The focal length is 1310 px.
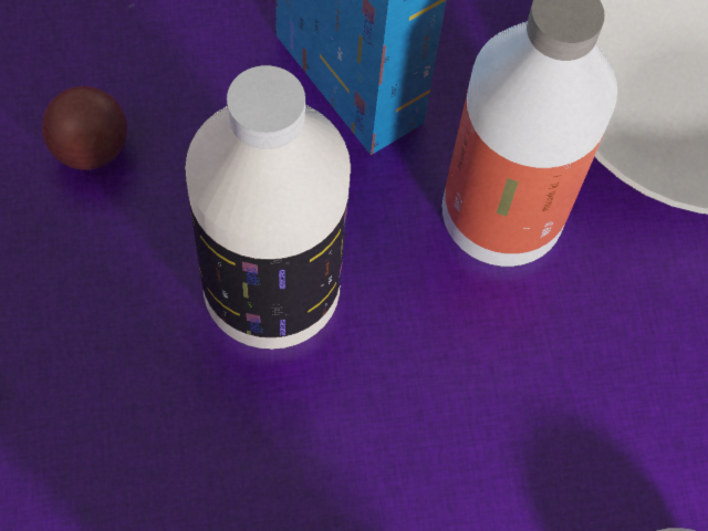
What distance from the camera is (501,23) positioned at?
743 millimetres

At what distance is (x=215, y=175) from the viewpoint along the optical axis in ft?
1.75

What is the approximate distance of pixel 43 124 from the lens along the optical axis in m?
0.67

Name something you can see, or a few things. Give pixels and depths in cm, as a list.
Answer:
- ball (84, 127): 65.7 cm
- bottle (529, 133): 56.4 cm

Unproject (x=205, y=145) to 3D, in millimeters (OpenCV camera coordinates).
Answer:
(-61, -49, 542)

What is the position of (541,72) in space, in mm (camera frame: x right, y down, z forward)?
(78, -81, 547)

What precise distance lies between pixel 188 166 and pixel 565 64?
163mm

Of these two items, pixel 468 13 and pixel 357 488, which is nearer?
pixel 357 488

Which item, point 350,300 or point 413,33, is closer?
point 413,33

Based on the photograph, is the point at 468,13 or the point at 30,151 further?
the point at 468,13

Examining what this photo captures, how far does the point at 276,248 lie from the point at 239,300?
0.06 metres

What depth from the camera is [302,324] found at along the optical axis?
0.64 m

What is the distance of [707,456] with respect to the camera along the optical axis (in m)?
0.64

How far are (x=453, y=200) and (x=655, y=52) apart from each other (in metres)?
0.17

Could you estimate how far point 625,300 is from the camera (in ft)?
2.21

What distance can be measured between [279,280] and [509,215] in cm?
12.2

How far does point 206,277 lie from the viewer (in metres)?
0.61

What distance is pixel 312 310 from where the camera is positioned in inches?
24.69
